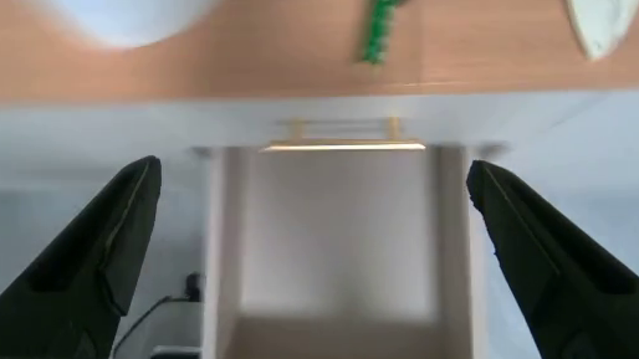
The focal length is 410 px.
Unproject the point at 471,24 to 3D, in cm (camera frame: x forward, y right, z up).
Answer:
(28.0, 10.1, 10.4)

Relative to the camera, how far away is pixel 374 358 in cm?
61.1

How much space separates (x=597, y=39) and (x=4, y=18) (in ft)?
1.392

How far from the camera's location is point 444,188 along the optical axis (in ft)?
2.018

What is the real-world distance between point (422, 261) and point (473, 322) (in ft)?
0.452

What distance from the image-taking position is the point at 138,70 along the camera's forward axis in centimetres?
28.5

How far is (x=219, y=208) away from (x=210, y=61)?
233mm

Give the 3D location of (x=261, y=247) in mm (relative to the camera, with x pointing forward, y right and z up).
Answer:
(625, -91, -106)

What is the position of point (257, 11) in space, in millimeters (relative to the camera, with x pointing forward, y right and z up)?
(286, -44, 120)

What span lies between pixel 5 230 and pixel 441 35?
1.237m

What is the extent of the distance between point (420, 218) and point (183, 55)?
44.0 cm

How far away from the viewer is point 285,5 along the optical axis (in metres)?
0.287

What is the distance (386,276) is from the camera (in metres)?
0.615

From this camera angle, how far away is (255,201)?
62.2 cm

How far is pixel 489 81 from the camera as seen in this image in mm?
270

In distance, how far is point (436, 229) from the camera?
61.6 centimetres

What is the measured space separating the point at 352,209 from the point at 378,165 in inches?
3.05

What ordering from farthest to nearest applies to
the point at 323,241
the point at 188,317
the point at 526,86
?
the point at 188,317 → the point at 323,241 → the point at 526,86

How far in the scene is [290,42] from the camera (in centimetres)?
28.1

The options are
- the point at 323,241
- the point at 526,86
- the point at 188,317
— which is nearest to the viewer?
the point at 526,86

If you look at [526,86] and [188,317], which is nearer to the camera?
[526,86]

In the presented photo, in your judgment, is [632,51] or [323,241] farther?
[323,241]

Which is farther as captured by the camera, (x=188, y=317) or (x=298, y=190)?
(x=188, y=317)
